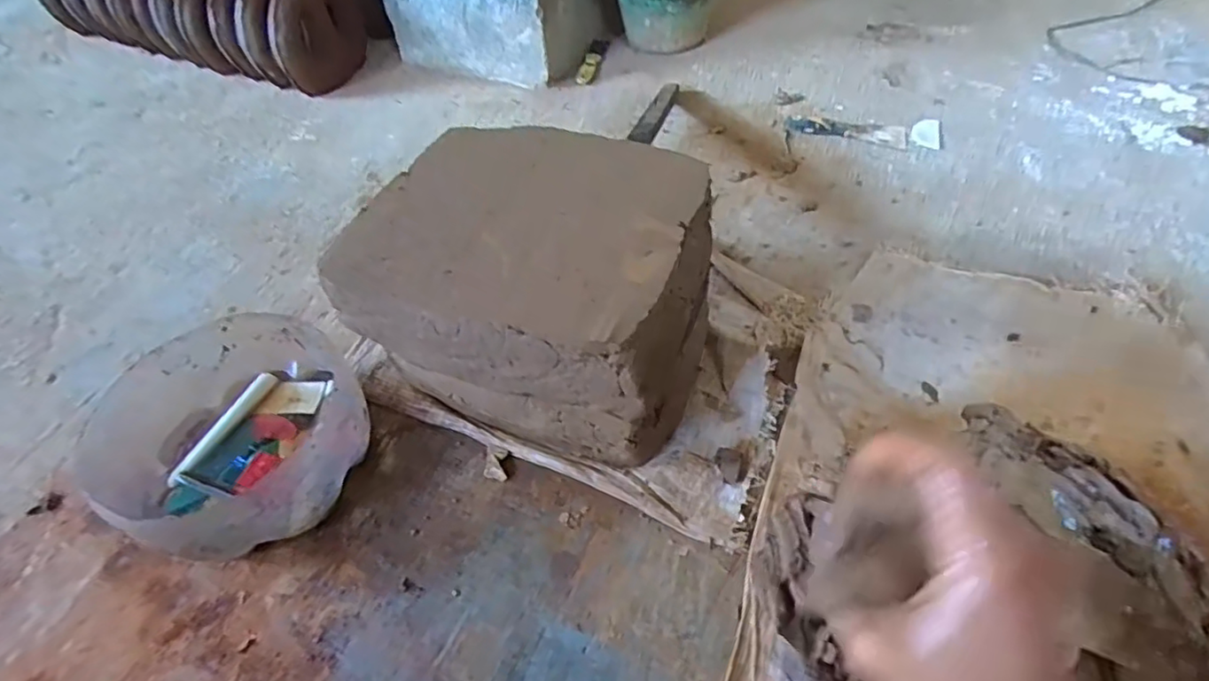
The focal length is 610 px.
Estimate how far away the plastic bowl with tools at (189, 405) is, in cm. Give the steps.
Edge pixels: (79, 438), (370, 438)
Real span ~ 30.6 cm
Span in pixels = 370 - 79 = 291 px
Depth = focal length * real span / span in pixels = 610 * 30.6 / 291 = 64.1 cm
